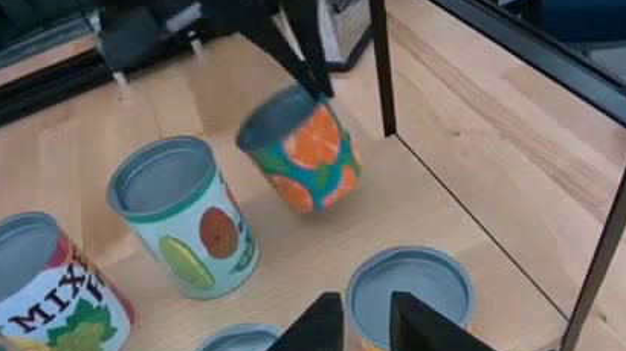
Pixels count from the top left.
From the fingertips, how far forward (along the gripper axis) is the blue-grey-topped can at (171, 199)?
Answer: Estimated 16.7 cm.
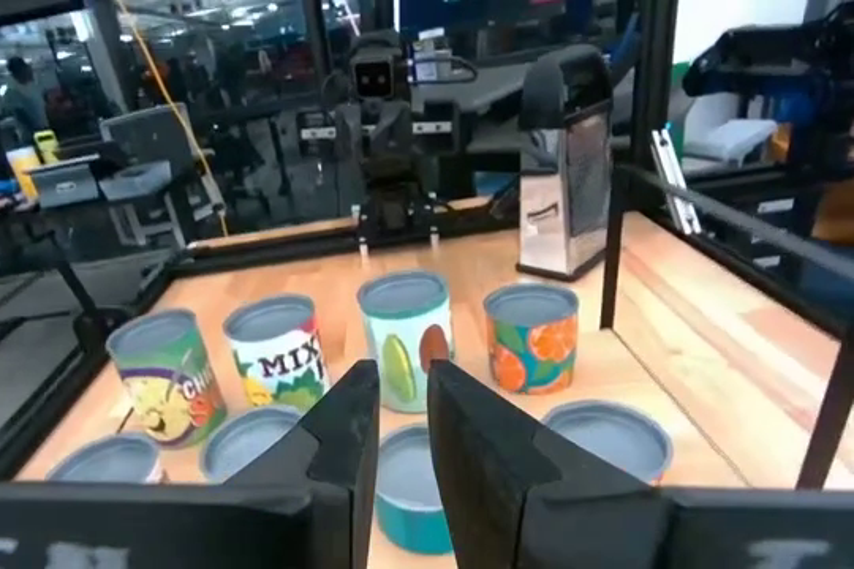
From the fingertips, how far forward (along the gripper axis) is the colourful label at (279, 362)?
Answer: Estimated 20.1 cm.
